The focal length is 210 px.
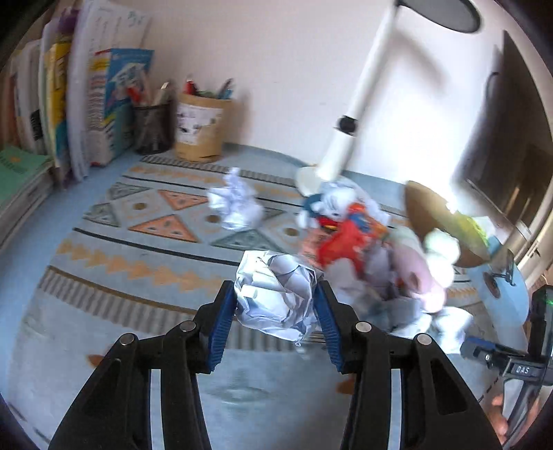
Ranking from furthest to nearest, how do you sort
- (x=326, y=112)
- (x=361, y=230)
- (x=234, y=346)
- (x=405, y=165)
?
(x=405, y=165)
(x=326, y=112)
(x=361, y=230)
(x=234, y=346)

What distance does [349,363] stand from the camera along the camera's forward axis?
0.203ft

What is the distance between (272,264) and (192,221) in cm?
15.9

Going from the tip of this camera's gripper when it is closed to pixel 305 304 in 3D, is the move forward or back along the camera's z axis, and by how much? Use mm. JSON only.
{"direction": "back", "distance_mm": 21}

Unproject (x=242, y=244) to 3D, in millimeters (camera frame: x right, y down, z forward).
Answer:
(-34, 15, 233)

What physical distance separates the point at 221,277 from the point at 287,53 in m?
0.404

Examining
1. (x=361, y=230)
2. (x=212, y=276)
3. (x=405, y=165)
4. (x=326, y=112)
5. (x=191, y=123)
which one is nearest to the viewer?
(x=212, y=276)

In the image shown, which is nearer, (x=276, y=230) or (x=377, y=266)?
(x=377, y=266)

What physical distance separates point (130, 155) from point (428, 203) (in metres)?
0.699

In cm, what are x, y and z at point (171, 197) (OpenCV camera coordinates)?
(-13.9, -4.6, 26.2)

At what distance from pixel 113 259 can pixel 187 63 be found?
14.96 inches

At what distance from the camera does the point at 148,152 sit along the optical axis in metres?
0.338

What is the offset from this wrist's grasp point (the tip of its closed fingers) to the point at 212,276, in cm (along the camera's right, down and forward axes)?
(-5.8, 0.8, 6.0)

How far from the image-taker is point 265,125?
15.84 inches

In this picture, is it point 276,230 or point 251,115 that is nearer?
point 276,230

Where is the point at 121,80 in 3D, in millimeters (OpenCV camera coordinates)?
(-255, -252, 217)

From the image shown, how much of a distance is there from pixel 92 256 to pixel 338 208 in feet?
0.913

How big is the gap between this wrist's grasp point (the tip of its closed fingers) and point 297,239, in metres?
0.142

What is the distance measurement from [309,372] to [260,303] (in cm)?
9.3

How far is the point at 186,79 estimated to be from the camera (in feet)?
1.046

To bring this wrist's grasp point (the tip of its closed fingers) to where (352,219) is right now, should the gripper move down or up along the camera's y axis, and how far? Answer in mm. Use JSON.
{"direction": "up", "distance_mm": 48}

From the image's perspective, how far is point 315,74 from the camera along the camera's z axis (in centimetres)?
33.0

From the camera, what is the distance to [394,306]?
14.8 cm

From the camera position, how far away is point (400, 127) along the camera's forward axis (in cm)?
39.9

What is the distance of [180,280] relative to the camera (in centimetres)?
17.7

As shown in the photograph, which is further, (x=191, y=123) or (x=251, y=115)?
(x=251, y=115)

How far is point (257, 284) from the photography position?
0.110m
